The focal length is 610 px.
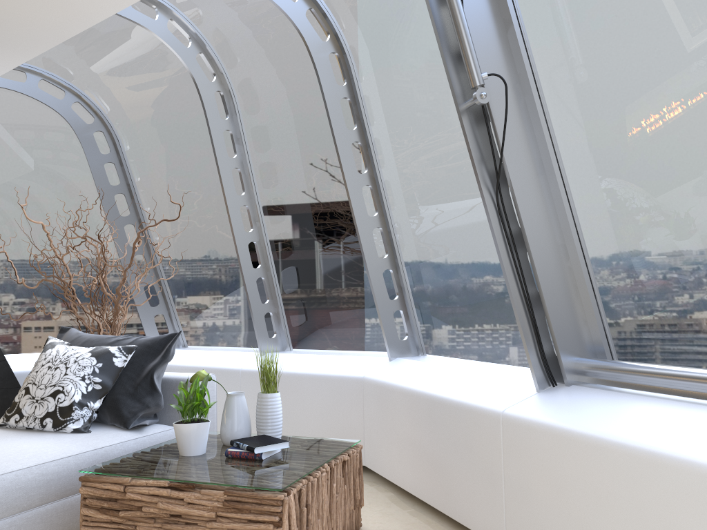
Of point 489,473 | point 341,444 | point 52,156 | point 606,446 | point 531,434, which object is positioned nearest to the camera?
point 606,446

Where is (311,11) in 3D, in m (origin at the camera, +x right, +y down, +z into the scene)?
(-0.28, -1.66, 4.00)

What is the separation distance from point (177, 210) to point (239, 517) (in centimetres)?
370

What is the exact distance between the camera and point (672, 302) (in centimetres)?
230

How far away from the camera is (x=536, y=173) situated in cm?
264

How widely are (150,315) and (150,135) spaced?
5.51 feet

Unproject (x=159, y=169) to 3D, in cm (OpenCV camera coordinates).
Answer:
(-174, -86, 549)

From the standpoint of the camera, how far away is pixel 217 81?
185 inches

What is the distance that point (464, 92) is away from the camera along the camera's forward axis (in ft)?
8.65

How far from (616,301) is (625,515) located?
35.8 inches

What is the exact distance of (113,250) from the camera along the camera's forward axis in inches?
224

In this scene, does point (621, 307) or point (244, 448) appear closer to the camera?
point (621, 307)

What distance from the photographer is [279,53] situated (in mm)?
4362

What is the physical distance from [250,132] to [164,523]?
3128 mm

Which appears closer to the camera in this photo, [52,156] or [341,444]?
[341,444]

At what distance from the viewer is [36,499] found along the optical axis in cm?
272

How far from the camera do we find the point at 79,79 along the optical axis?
17.7ft

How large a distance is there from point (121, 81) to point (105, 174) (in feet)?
2.96

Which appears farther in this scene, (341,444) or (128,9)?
(128,9)

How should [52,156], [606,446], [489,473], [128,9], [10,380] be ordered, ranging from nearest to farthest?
[606,446] → [489,473] → [128,9] → [10,380] → [52,156]

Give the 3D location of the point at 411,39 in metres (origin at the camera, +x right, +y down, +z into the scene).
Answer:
(0.32, -1.24, 3.37)

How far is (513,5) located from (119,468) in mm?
2585

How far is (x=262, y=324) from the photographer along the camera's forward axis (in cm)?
494
